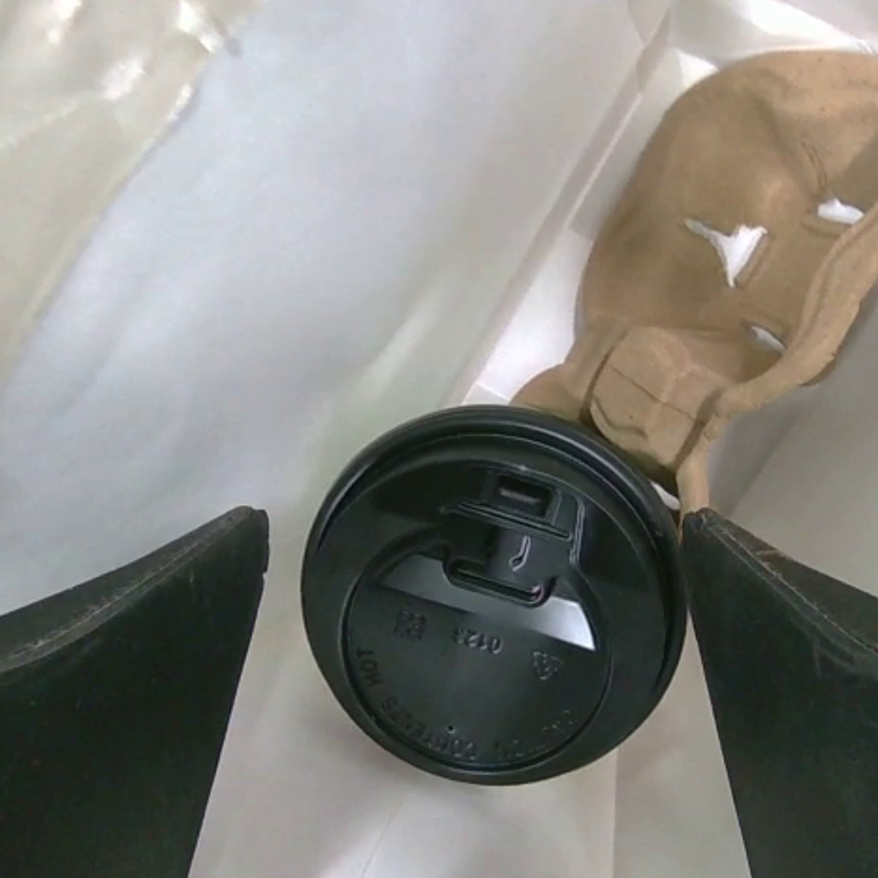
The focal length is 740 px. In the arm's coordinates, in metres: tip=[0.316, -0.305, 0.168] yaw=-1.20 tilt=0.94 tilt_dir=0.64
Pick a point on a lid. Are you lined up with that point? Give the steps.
Lid: pixel (491, 585)
Going straight down, the gripper lands at: (481, 525)
Error right in the picture ≈ 0.001 m
Error up in the picture ≈ -0.013 m
Picture right, in the arm's axes = (cos(yaw), sin(yaw)) = (cos(-1.20), sin(-1.20)) = (0.362, -0.932)
Picture up, in the arm's axes = (-sin(yaw), cos(yaw)) = (0.932, 0.362)
Move = error right * picture right + error up * picture up = 0.001 * (0.362, -0.932) + (-0.013) * (0.932, 0.362) = (-0.012, -0.006) m
Target = tip + move = (0.316, -0.305) + (-0.012, -0.006) = (0.304, -0.311) m
Length of the move = sqrt((-0.012)^2 + (-0.006)^2) = 0.013 m
Lined up (within 0.02 m)? 0.013 < 0.02, so yes
